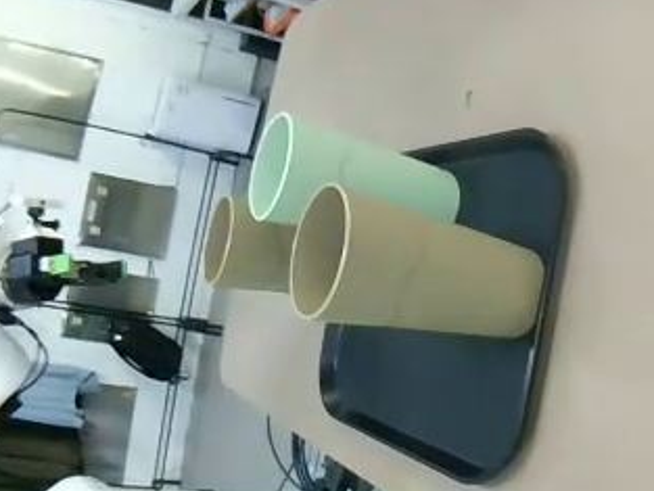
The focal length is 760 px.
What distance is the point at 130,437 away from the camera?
13.910ft

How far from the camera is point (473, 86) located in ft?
2.12

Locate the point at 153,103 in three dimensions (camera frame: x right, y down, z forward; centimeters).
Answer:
(-99.0, -81.8, 420.7)

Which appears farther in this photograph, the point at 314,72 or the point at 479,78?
the point at 314,72

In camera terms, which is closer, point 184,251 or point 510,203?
point 510,203

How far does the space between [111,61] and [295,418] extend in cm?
369.7

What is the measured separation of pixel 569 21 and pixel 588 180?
13.9 cm

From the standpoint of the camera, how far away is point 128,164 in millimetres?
4185

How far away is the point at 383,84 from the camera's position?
0.82 metres

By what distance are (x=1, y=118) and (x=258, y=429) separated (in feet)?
7.30

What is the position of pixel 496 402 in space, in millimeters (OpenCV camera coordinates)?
(121, 111, 524)

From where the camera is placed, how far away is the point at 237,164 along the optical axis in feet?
14.50

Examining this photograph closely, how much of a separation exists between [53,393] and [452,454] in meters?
3.68

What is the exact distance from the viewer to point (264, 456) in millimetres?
3248

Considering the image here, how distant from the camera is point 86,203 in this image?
4105 millimetres

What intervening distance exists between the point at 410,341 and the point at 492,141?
191 mm

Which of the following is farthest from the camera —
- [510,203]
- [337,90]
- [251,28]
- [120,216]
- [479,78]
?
[120,216]

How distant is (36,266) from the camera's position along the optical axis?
963mm

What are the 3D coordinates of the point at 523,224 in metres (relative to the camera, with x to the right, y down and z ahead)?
(0.141, -0.016, 0.535)

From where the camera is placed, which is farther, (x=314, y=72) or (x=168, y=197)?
(x=168, y=197)

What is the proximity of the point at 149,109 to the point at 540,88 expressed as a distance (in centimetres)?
388.4

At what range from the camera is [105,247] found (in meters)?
4.15

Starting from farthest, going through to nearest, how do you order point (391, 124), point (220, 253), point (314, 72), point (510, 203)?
point (314, 72)
point (391, 124)
point (220, 253)
point (510, 203)
